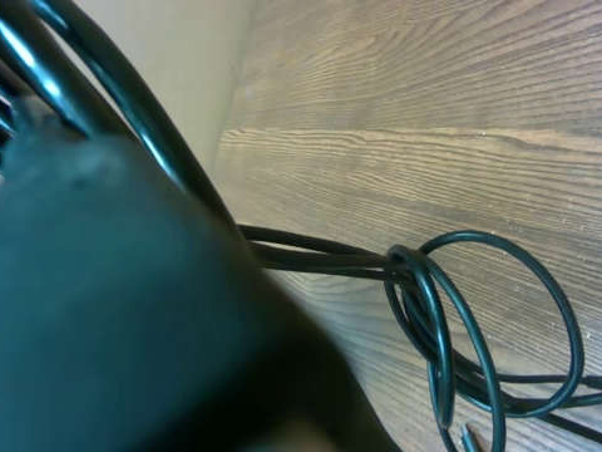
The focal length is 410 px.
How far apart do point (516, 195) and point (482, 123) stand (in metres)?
0.076

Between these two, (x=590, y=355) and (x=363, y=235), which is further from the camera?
(x=363, y=235)

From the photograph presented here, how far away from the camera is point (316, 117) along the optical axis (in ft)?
1.911

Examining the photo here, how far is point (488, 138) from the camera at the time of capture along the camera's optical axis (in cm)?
33.6

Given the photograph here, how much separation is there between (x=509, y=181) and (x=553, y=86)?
0.078 meters

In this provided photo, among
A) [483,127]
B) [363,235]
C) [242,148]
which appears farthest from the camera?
[242,148]

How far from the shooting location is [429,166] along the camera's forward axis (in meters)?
0.385

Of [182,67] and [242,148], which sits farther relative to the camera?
[182,67]

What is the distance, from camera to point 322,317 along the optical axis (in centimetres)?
47.3

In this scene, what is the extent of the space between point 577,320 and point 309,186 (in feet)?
1.208

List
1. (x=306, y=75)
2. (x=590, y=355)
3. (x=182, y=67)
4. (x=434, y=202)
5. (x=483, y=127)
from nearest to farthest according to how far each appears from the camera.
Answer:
(x=590, y=355), (x=483, y=127), (x=434, y=202), (x=306, y=75), (x=182, y=67)

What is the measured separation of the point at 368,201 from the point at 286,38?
430 millimetres

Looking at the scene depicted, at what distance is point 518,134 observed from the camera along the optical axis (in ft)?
1.028

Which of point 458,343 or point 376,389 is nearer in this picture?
point 458,343

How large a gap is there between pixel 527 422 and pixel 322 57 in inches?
20.68

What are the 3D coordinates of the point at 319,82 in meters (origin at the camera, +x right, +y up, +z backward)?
(0.028, 0.212, -0.598)

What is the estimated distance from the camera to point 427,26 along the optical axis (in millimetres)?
427

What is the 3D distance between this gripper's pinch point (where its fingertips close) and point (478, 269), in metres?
0.263

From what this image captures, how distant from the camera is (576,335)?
0.808 feet

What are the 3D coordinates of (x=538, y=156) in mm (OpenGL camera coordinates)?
(180, 53, -296)

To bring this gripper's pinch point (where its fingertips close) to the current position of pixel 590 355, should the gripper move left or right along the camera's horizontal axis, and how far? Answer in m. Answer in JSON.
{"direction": "right", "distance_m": 0.176}

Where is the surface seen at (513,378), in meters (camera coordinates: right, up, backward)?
(0.150, -0.108, -0.278)

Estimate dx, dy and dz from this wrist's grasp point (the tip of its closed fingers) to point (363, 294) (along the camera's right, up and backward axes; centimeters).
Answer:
(6.1, -3.7, -33.0)

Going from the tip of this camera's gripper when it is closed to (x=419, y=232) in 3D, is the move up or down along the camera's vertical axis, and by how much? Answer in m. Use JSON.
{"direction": "up", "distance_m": 0.028}

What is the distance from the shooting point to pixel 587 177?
0.264m

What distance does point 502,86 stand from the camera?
0.334 metres

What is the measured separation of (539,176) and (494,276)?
8.2 cm
